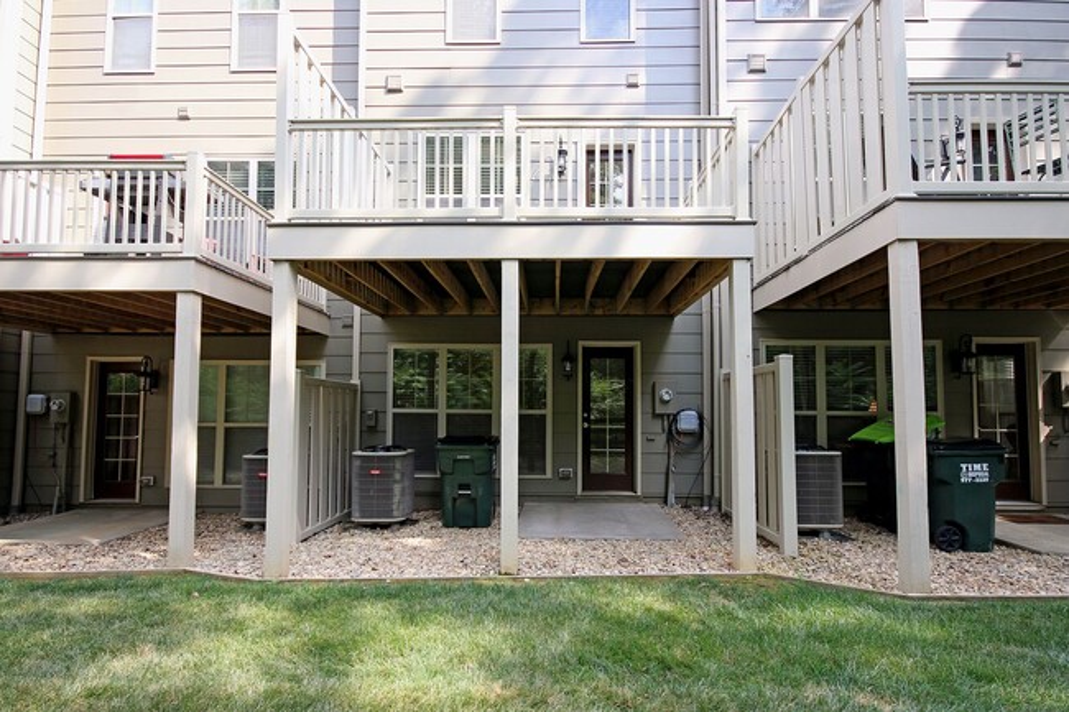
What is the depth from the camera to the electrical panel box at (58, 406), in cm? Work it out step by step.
Opposite edges: (59, 392), (59, 424)
Physical span across the view ≈ 38.4 cm
Span in the image = 424 - 392 = 32 px
Focal length ≈ 610 px
Distance from the camera = focal length × physical span / span in the image = 610 × 38.4 / 32 = 732.0 cm
